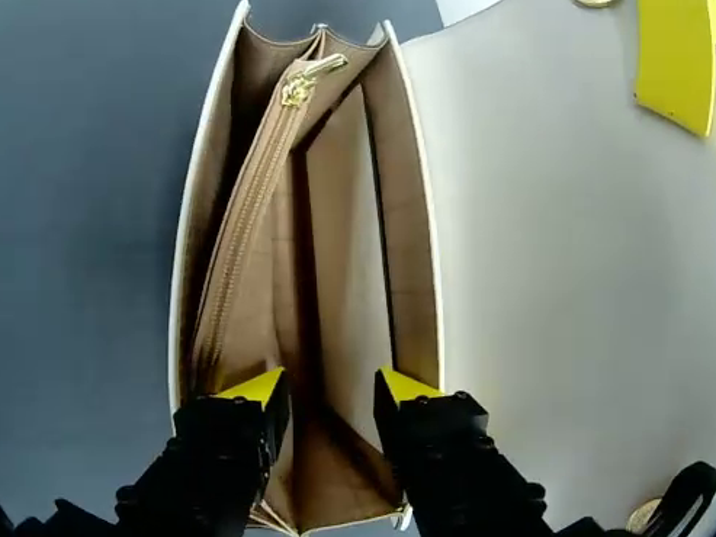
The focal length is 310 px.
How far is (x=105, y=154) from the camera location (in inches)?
4.80

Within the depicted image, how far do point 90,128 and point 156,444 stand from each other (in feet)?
0.648

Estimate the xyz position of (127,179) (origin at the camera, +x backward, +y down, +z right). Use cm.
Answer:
(-13.3, -5.0, -13.0)

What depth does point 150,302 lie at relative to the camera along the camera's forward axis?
0.144m

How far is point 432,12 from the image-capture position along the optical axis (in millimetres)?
348

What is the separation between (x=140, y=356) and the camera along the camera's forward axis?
0.138m

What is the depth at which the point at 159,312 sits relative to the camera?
14.7 cm

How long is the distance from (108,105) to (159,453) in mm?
220

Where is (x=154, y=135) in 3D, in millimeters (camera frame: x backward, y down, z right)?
(-141, -79, -120)

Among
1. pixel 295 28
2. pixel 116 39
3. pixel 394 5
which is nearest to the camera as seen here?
pixel 116 39

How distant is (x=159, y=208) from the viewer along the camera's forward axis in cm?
14.7

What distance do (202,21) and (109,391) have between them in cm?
26.0

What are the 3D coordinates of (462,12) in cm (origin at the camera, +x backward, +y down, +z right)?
(-33.1, -39.0, 17.3)

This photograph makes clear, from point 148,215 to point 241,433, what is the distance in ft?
0.448

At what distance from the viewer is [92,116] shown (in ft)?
0.369

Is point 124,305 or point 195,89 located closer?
point 124,305

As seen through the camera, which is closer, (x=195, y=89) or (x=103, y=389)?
(x=103, y=389)

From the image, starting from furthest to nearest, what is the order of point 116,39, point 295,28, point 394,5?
point 394,5, point 295,28, point 116,39

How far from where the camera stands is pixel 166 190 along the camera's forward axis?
149 mm

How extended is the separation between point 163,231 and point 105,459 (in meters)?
0.153

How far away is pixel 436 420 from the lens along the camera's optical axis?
77 millimetres

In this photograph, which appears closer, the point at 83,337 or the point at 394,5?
the point at 83,337
